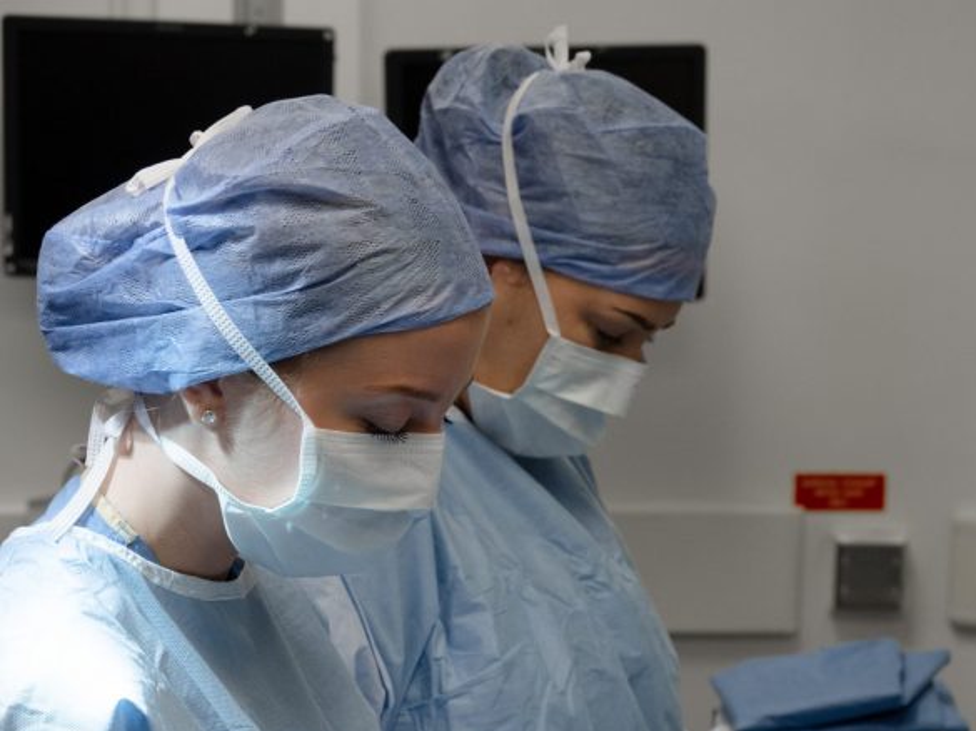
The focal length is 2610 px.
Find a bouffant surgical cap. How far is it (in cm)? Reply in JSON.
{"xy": [259, 251], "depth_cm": 162.3}
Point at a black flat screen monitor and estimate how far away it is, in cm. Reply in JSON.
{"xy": [621, 60], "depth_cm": 302.7}
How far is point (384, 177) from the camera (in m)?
1.656
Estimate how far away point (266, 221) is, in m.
1.622
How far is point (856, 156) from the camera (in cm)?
329.4
